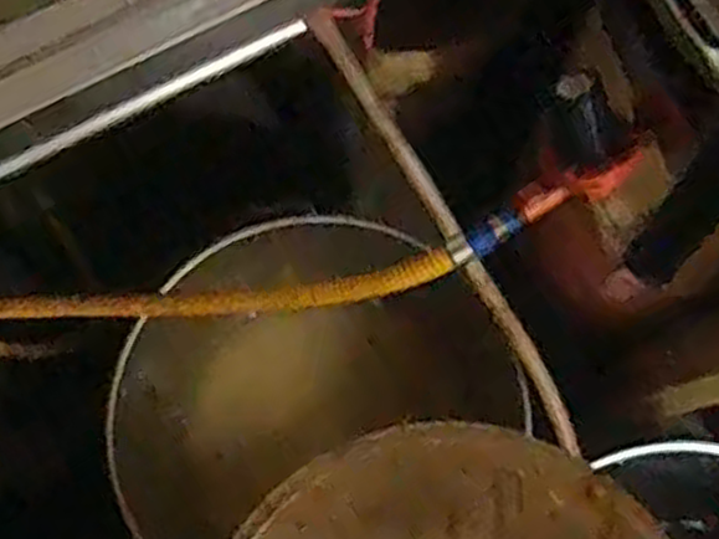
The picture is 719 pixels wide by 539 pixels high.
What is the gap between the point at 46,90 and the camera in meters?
0.61

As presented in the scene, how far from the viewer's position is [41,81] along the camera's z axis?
60.7 centimetres

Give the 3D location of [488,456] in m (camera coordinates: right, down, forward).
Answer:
(0.087, 0.125, 0.613)

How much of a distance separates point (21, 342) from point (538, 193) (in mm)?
712

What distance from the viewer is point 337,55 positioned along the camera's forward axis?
0.80 meters

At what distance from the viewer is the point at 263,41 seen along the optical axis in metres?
0.81

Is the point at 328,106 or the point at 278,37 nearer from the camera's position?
the point at 278,37

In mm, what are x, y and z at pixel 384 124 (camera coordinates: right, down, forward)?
(22, -131, 824)

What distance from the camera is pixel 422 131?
1080 mm

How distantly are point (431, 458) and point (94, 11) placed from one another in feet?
1.25

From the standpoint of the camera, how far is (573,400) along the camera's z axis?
0.95 m

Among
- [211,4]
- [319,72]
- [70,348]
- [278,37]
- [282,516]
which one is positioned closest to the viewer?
[282,516]

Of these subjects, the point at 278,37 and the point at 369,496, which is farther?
the point at 278,37

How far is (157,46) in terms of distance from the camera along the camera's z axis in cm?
61.2

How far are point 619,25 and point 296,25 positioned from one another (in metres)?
0.29

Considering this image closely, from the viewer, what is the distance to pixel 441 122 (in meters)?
1.07

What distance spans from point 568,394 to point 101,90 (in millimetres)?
569

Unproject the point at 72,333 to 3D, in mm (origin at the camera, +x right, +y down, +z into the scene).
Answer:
(-351, 78, 1109)

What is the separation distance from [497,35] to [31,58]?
59.0 cm

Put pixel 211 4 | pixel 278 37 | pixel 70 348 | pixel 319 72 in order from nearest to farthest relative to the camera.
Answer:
1. pixel 211 4
2. pixel 278 37
3. pixel 70 348
4. pixel 319 72

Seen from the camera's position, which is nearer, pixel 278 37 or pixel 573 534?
pixel 573 534

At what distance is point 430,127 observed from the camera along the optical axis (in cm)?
107.6

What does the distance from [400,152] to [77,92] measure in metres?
0.33
